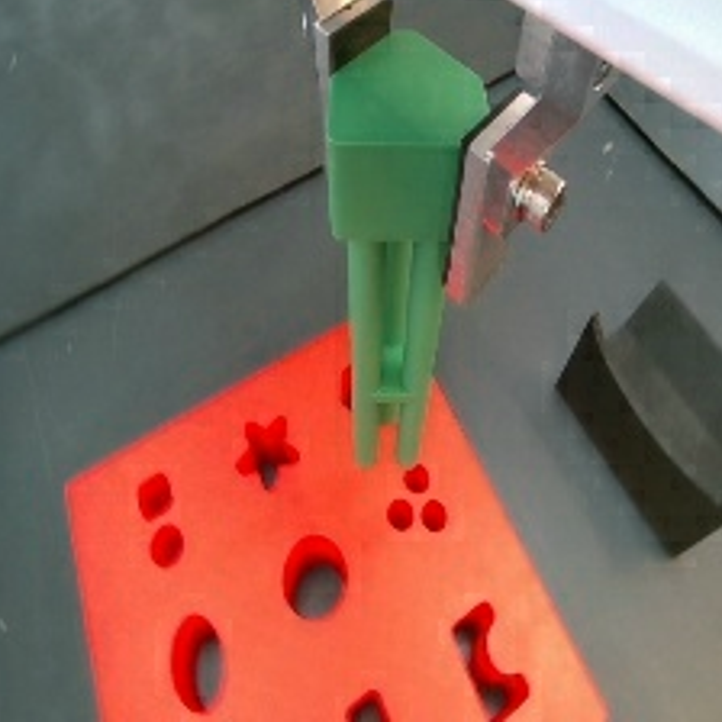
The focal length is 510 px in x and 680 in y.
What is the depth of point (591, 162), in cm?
50.3
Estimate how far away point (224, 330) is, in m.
0.409
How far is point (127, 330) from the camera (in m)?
0.407
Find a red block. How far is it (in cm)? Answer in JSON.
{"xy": [211, 530], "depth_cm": 29.3}
